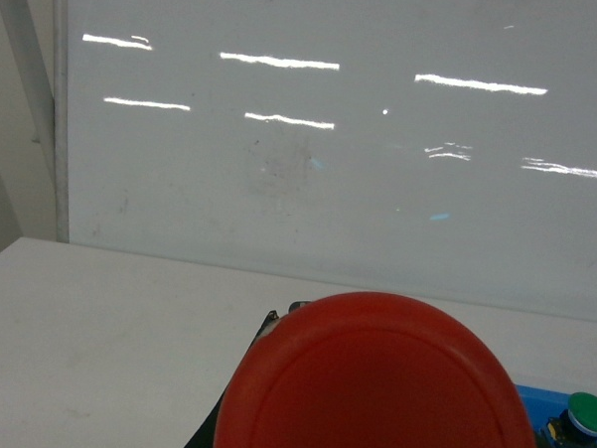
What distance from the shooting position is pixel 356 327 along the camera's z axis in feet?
0.238

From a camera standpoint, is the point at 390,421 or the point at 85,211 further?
the point at 85,211

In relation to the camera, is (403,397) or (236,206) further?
(236,206)

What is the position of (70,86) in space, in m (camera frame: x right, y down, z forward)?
(-0.331, -0.199, 0.587)

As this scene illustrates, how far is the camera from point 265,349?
0.247 feet

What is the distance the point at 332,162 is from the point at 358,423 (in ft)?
1.711

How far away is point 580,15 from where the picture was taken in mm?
494

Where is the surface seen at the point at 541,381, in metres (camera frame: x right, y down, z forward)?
(0.289, 0.188, 0.462)

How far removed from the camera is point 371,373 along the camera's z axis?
0.226 ft

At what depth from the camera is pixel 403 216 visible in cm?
58.0

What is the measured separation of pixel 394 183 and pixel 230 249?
0.267 m

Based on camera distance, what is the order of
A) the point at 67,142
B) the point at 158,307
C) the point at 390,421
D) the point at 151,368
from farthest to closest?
the point at 67,142 → the point at 158,307 → the point at 151,368 → the point at 390,421

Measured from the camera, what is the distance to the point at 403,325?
0.071 m

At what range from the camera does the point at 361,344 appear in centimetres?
7.1

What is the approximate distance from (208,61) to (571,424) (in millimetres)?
583

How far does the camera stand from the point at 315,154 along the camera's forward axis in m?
0.572

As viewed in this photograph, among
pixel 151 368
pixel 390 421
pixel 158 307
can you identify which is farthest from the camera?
pixel 158 307

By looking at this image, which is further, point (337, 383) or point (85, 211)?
point (85, 211)

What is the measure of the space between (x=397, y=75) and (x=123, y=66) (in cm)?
38.1

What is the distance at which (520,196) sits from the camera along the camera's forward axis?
0.556 m

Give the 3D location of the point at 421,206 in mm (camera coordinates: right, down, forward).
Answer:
(177, -26, 573)

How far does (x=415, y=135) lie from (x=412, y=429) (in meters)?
0.530

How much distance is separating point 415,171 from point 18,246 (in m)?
0.603
